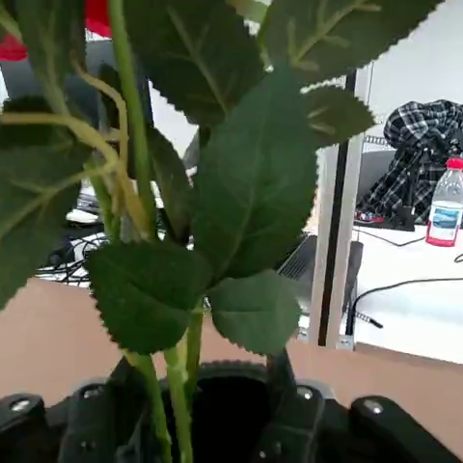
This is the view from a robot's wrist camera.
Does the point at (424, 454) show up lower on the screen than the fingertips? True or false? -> True
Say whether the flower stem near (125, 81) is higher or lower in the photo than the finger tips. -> Higher
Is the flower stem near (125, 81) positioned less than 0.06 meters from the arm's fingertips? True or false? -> False
